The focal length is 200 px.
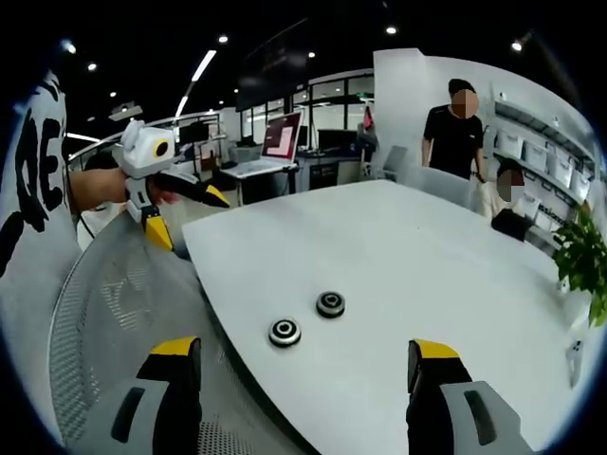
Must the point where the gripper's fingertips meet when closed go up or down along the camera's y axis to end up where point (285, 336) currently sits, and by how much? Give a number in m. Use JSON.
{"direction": "down", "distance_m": 0.057}

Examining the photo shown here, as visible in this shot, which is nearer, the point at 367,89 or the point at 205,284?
the point at 205,284

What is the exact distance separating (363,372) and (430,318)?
0.152 meters

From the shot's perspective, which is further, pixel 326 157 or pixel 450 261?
pixel 326 157

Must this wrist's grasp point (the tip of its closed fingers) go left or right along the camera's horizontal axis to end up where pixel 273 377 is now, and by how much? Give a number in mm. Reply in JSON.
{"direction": "left", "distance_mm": 41}

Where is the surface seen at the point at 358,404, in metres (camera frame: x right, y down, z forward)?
(0.059, 0.182, 0.164)

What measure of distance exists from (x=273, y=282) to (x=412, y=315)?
0.796ft

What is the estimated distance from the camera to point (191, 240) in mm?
464

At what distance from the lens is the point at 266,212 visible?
0.618 m

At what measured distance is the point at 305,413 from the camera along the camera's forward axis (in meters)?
0.157

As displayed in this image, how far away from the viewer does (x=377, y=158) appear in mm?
2126

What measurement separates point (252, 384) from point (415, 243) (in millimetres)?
489

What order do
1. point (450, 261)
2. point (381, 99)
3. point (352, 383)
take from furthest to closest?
point (381, 99)
point (450, 261)
point (352, 383)

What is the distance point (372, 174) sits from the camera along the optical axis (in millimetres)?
2240

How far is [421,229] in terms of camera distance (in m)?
0.554

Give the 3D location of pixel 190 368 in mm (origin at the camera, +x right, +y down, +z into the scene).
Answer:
(-51, 56, 65)

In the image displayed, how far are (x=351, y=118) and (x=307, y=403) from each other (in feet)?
11.494

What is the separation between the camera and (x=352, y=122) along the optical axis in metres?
2.807

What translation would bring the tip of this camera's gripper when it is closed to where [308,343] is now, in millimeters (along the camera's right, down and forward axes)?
(1, 73, 116)

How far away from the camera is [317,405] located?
16.6 cm

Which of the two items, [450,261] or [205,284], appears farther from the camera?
[450,261]

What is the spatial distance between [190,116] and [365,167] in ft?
13.123

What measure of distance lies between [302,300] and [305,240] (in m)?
0.190

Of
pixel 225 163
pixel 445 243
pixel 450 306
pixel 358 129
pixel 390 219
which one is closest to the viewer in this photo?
pixel 450 306

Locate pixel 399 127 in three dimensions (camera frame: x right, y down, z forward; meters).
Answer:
(1.049, -1.272, 1.785)

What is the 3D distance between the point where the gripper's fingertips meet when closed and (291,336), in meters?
0.122

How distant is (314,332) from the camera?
0.845 feet
